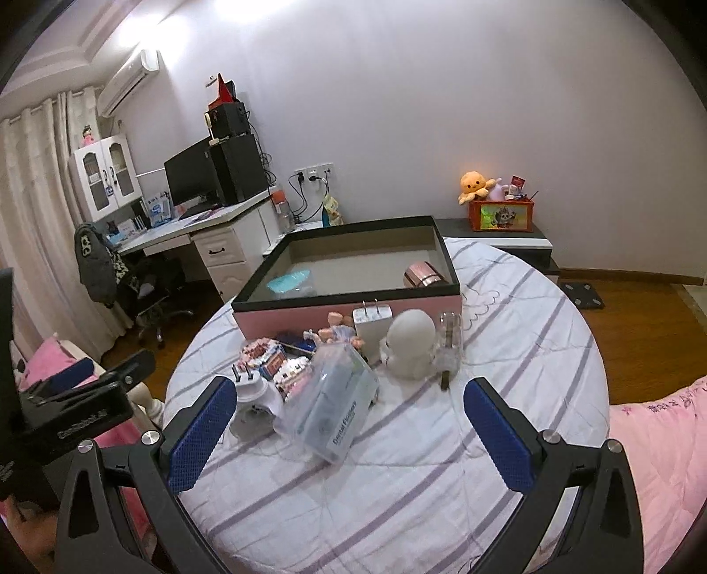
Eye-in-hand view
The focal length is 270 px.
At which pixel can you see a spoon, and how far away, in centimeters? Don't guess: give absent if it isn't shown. absent
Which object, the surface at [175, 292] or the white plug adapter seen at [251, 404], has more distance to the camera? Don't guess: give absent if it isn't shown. the surface at [175, 292]
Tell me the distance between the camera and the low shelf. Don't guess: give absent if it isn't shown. 115.9 centimeters
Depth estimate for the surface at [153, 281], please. 156.9 centimeters
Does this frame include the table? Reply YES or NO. YES
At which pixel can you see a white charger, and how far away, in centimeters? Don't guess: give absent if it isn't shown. [371, 319], 27.4 centimeters
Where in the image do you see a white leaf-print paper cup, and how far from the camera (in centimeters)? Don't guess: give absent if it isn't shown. absent
